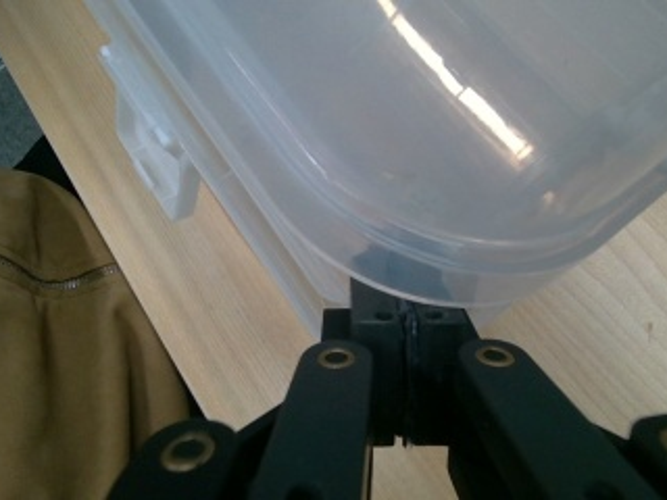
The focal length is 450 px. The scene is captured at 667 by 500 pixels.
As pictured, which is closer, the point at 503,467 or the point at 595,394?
the point at 503,467

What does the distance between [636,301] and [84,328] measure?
33.2 centimetres

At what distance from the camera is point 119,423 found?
283 millimetres

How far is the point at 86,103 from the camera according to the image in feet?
1.071

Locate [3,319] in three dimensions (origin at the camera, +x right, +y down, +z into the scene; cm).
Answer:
(-18.3, 3.9, 25.7)

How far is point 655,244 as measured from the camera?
0.232m

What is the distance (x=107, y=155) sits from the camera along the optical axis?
0.311 meters

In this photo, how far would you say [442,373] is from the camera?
78 millimetres

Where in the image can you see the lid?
[453,126]

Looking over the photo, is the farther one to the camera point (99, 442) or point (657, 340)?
point (99, 442)

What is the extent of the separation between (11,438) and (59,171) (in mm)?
241

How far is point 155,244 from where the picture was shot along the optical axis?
11.35 inches

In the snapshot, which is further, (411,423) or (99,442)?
(99,442)

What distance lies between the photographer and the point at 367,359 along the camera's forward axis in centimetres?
7.0

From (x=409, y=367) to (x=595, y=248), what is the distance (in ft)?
0.656

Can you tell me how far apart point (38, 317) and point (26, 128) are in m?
1.065

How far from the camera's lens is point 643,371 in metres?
0.219

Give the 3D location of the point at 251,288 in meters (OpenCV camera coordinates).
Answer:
(-0.048, 0.023, 0.268)
